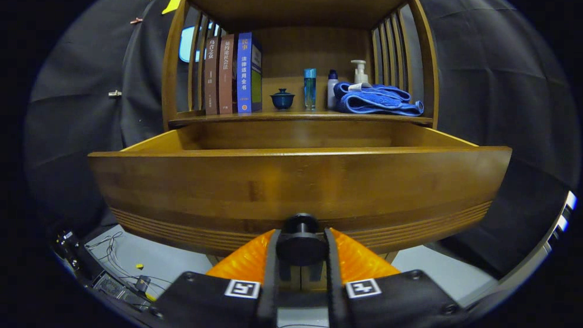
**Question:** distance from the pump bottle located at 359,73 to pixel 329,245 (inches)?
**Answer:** 21.8 inches.

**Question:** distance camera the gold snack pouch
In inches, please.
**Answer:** Not visible.

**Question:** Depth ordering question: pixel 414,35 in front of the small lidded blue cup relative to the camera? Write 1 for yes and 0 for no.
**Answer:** 0

